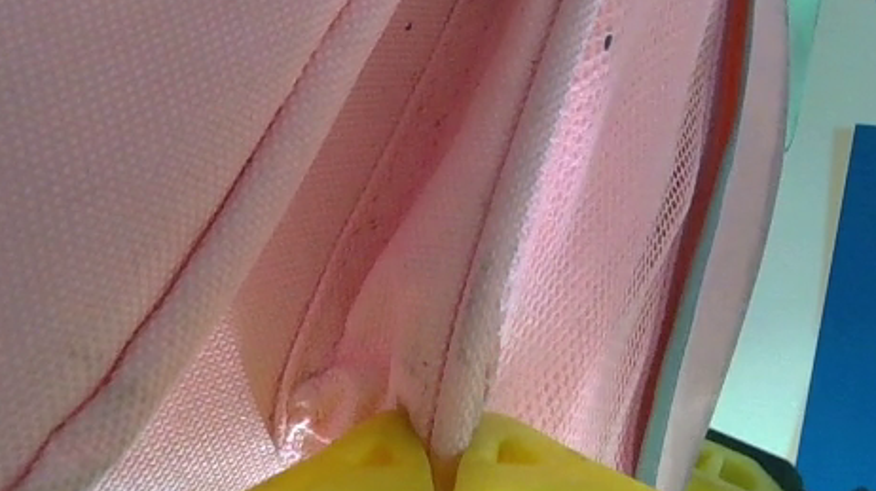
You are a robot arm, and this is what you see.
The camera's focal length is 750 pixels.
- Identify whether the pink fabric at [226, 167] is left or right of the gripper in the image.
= left
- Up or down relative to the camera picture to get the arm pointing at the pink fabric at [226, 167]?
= up
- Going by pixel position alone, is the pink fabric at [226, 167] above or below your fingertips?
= above
